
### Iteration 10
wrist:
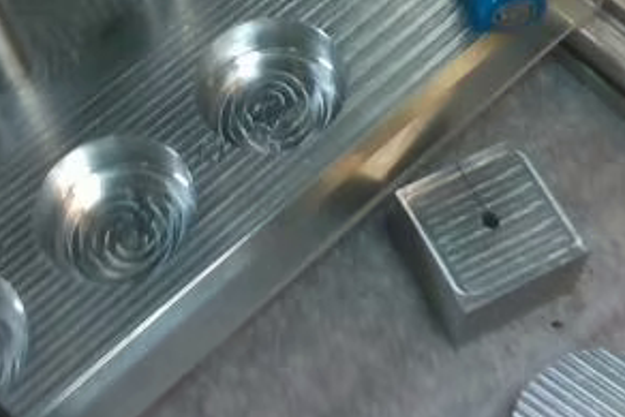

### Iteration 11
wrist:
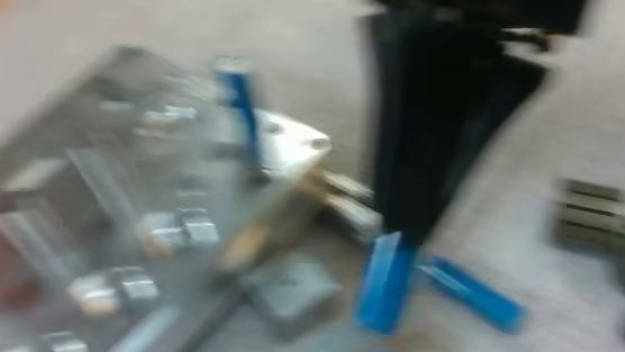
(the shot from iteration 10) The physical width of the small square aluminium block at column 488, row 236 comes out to 4.3 cm.
